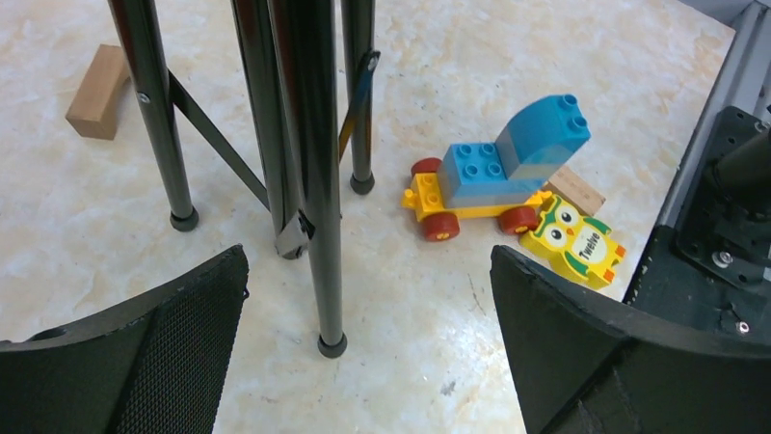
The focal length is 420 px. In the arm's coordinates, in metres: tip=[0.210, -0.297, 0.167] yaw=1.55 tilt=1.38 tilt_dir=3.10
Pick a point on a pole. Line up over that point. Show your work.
Pole: pixel (150, 74)
Spot straight below the gripper: (346, 333)
Offset right in the image ≈ -0.088 m
Offset up in the image ≈ 0.069 m
Image right, in the arm's axes = (cos(yaw), sin(yaw)) = (cos(1.55), sin(1.55)) = (0.021, 1.000)
Image up, in the arm's axes = (-sin(yaw), cos(yaw)) = (-1.000, 0.021)
Move = offset right × image right + offset up × image up = -0.088 × (0.021, 1.000) + 0.069 × (-1.000, 0.021) = (-0.071, -0.087) m
Goal = tip + move = (0.210, -0.297) + (-0.071, -0.087) = (0.139, -0.384) m
Length of the move = √((-0.071)² + (-0.087)²) = 0.112 m
Lined up before moving (within 0.02 m)? 0.112 ≥ 0.02, so no
